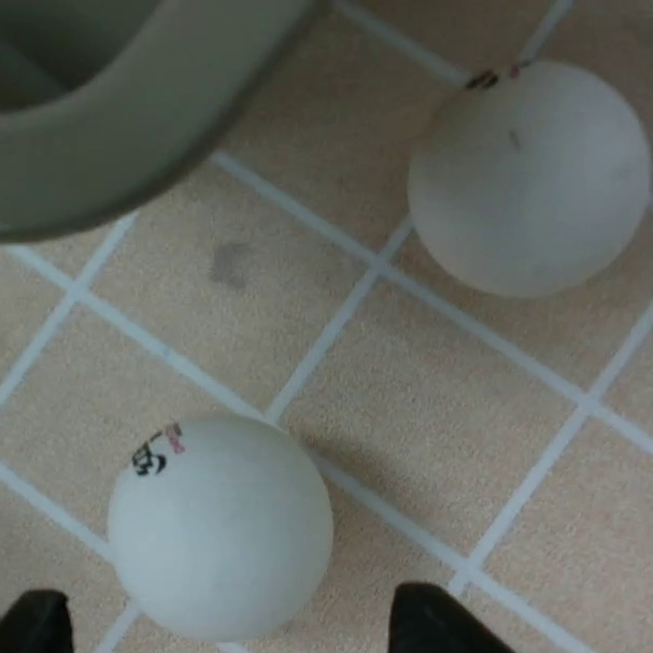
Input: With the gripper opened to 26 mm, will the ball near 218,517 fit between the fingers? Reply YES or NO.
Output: NO
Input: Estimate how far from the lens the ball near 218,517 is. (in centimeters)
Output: 15.9 cm
